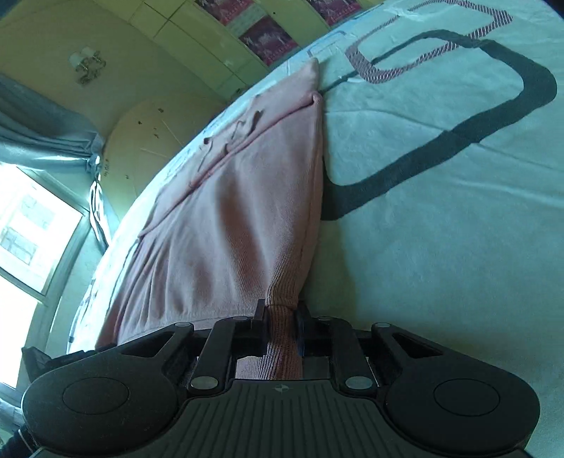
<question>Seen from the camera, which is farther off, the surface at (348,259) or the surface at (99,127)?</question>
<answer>surface at (99,127)</answer>
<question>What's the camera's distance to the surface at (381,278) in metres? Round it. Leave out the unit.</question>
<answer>0.14</answer>
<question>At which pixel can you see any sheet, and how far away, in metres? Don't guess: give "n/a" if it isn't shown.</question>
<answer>(440,264), 0.12 m</answer>
